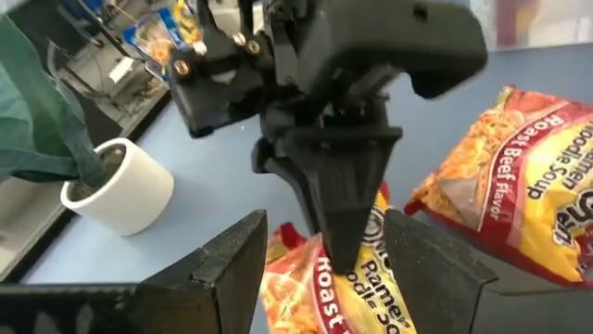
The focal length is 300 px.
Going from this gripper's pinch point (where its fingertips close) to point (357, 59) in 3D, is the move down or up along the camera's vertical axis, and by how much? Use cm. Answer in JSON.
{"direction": "up", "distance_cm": 5.1}

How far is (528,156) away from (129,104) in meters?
3.142

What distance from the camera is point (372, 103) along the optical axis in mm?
143

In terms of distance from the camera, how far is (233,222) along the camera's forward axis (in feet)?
1.002

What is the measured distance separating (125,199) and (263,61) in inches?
10.42

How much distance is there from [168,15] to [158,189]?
10.37 inches

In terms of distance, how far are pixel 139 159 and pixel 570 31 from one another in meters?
0.440

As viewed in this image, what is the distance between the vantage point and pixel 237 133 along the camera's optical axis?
39.2cm

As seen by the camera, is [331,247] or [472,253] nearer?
[472,253]

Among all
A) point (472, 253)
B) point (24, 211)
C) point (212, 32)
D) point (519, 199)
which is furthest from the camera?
point (24, 211)

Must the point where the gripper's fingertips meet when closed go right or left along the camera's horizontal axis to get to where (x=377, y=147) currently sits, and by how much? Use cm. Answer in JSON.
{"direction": "right", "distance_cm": 2.9}

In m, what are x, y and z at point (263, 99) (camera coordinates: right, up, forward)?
(-0.019, 0.037, 0.159)

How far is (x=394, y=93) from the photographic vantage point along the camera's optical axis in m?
0.321

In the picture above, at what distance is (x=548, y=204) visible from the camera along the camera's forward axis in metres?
0.163

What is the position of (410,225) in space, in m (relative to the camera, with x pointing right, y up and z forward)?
(0.033, -0.017, 0.089)

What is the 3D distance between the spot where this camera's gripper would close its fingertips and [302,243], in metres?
0.061

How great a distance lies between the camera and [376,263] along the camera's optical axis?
0.154m

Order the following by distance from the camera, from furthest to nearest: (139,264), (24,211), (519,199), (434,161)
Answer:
(24,211) > (139,264) > (434,161) > (519,199)

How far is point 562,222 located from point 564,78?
159 mm

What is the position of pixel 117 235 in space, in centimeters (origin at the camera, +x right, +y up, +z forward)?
(-22.5, -8.1, 36.8)

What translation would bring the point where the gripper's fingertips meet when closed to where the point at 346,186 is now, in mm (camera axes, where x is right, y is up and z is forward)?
(14, 10, 42)

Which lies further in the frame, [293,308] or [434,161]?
[434,161]

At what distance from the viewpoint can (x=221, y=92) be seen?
143mm

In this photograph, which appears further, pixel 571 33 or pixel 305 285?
pixel 571 33

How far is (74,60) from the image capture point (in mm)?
3200

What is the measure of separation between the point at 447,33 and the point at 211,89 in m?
0.100

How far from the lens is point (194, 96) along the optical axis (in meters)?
0.138
